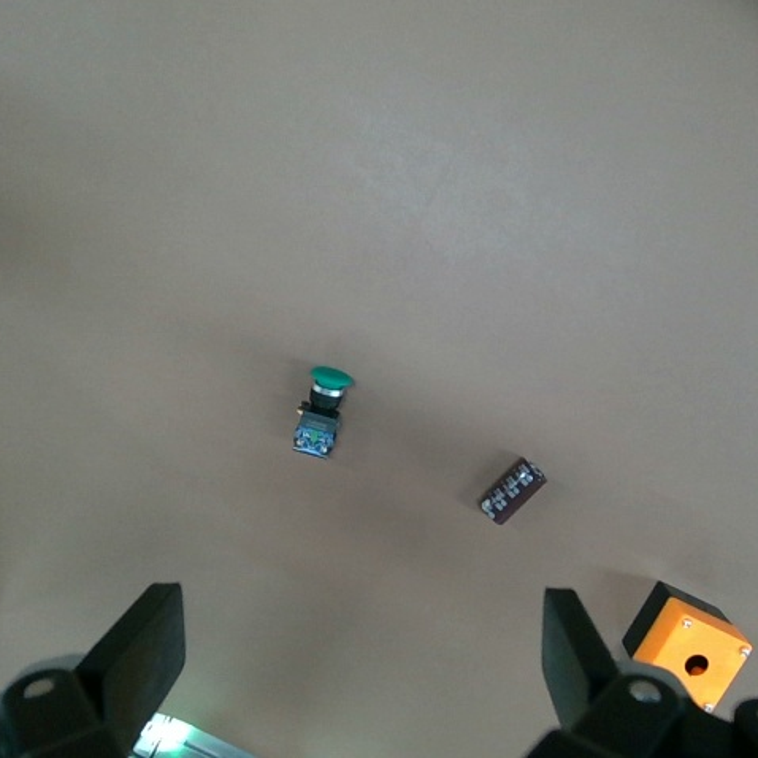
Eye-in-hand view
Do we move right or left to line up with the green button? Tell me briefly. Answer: From what I can see, left.
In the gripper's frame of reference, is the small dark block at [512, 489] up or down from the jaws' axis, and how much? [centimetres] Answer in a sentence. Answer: The TCP, moving up or down in the gripper frame to center on the small dark block at [512, 489], needs to go 8.8 centimeters down.
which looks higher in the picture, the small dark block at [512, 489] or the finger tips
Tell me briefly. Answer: The small dark block at [512, 489] is higher in the picture.
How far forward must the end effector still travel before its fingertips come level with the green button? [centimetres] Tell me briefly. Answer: 39.5 centimeters forward.
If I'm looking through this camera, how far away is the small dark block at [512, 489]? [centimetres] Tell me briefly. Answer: Approximately 56.9 centimeters.
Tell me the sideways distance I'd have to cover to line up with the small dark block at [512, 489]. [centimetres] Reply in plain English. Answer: 11.0 centimeters to the right to line up with the small dark block at [512, 489].
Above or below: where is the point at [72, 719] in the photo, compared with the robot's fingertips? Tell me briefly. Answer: The point at [72, 719] appears below the robot's fingertips in the photo.
